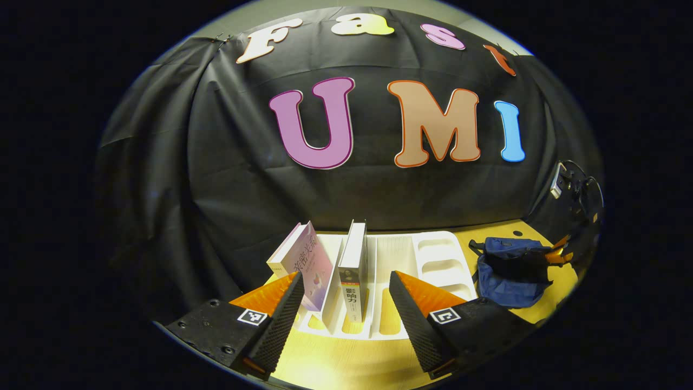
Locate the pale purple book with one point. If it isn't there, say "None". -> (307, 262)
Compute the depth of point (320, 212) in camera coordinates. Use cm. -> Approx. 62.7 cm
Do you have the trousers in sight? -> No
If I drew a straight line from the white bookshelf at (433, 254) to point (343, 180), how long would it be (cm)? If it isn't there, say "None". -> Approx. 36.1 cm
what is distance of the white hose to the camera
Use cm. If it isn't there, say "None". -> None
